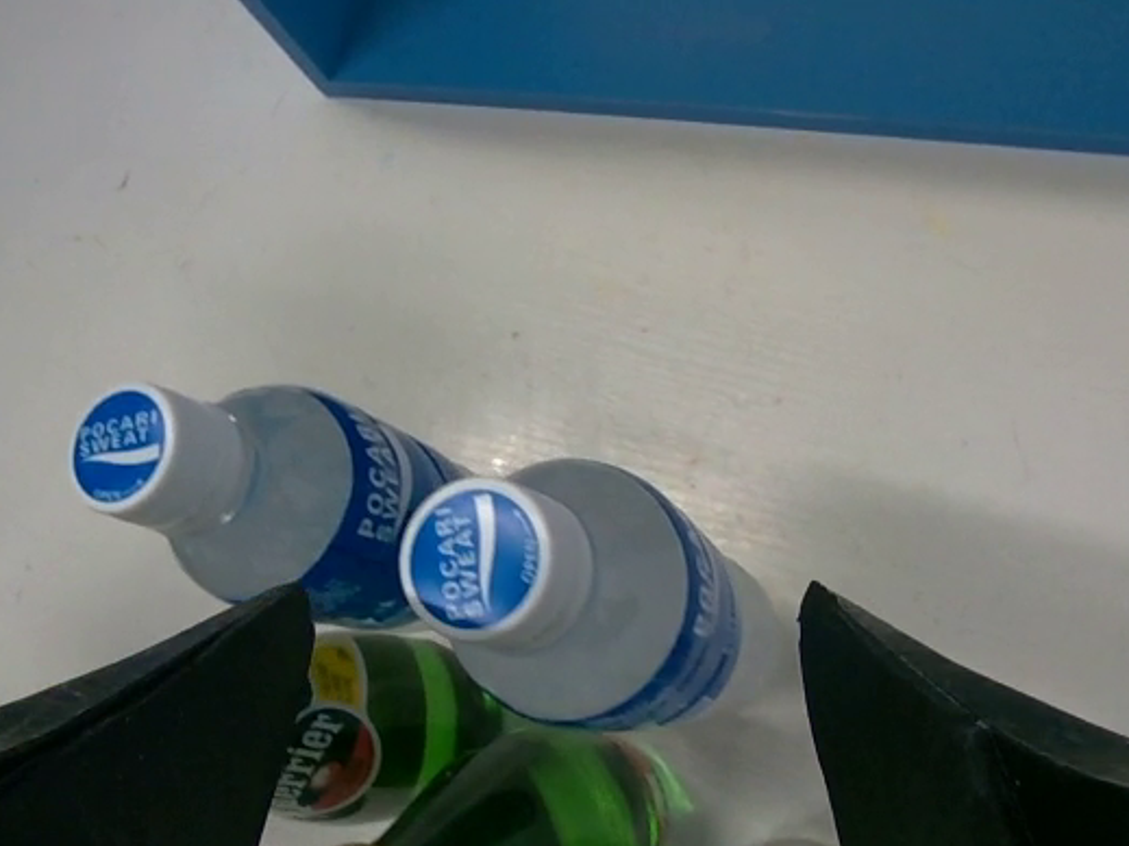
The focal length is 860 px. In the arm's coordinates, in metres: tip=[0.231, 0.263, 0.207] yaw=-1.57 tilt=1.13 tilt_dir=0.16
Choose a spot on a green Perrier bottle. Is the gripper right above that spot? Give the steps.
Green Perrier bottle: pixel (531, 840)
Going straight down, the gripper lands at: (550, 610)
Gap right in the picture: about -0.036 m
Gap up in the picture: about -0.051 m
Picture right, in the arm's axes = (cos(yaw), sin(yaw)) = (cos(-1.57), sin(-1.57)) = (0.001, -1.000)
Picture up, in the arm's axes = (-sin(yaw), cos(yaw)) = (1.000, 0.001)
Move = gap right * picture right + gap up * picture up = -0.036 * (0.001, -1.000) + (-0.051) * (1.000, 0.001) = (-0.051, 0.036) m
Goal = tip + move = (0.231, 0.263) + (-0.051, 0.036) = (0.180, 0.299) m
Length of the move = sqrt((-0.051)^2 + 0.036^2) = 0.062 m
Lined up (within 0.02 m)? 0.062 >= 0.02, so no
